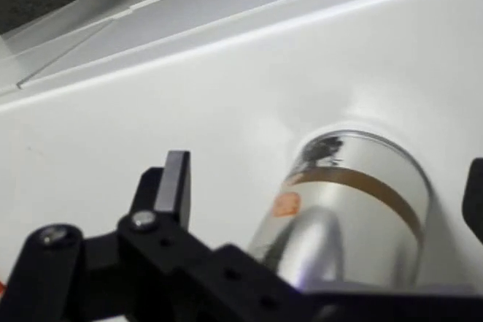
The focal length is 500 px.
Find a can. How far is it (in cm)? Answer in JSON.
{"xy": [357, 219], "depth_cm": 20.9}
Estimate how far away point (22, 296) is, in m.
0.094
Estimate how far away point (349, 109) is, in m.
0.250
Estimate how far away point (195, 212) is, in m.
0.354
